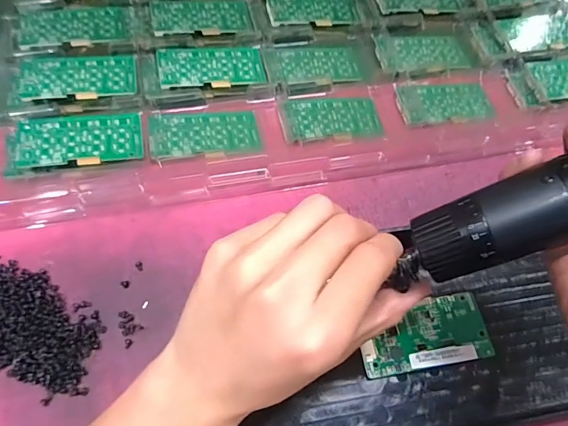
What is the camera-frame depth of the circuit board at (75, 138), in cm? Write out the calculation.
Edge pixels: (7, 146), (142, 134)
True size parallel to the image plane ~ 11.1 cm
Apparent size = sqrt((142 - 7)**2 + (146 - 134)**2) = 136 px
Focal length ~ 430 px
Depth = focal length * true size / apparent size = 430 * 11.1 / 136 = 35.1 cm
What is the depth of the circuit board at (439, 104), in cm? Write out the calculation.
Edge pixels: (397, 104), (491, 102)
True size parallel to the image plane ~ 9.0 cm
Apparent size = sqrt((491 - 397)**2 + (104 - 102)**2) = 94 px
Depth = focal length * true size / apparent size = 430 * 9.0 / 94 = 41.2 cm
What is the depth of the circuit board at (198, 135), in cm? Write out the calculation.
Edge pixels: (148, 138), (259, 134)
True size parallel to the image plane ~ 9.8 cm
Apparent size = sqrt((259 - 148)**2 + (138 - 134)**2) = 111 px
Depth = focal length * true size / apparent size = 430 * 9.8 / 111 = 38.0 cm
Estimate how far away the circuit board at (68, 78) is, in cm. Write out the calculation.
Edge pixels: (15, 80), (136, 76)
True size parallel to the image plane ~ 10.8 cm
Apparent size = sqrt((136 - 15)**2 + (80 - 76)**2) = 121 px
Depth = focal length * true size / apparent size = 430 * 10.8 / 121 = 38.4 cm
